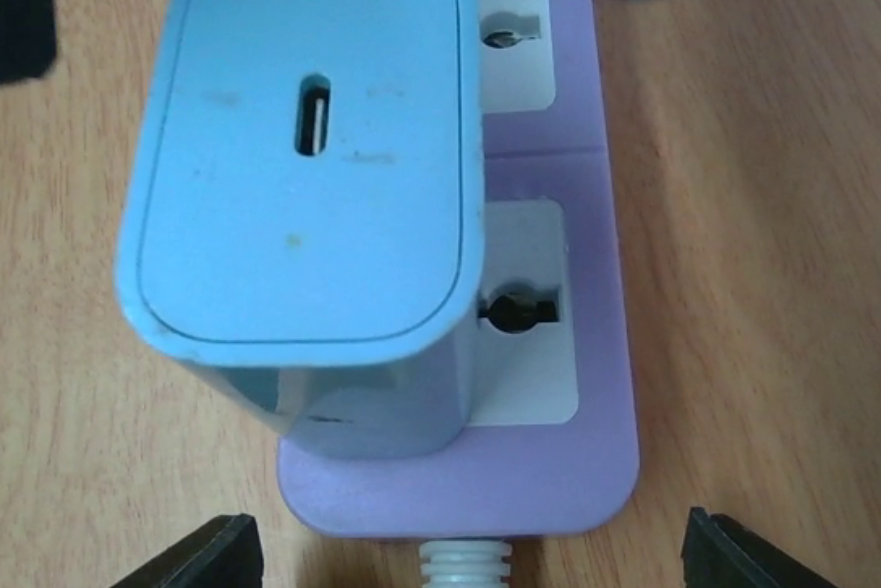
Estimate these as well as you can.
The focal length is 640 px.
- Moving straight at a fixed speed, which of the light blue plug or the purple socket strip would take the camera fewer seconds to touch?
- the light blue plug
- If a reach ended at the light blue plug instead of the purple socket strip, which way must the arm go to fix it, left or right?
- right
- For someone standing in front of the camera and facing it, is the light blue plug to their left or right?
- right
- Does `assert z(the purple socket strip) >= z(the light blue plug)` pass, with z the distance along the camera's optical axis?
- yes
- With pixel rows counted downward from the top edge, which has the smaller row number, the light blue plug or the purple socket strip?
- the light blue plug
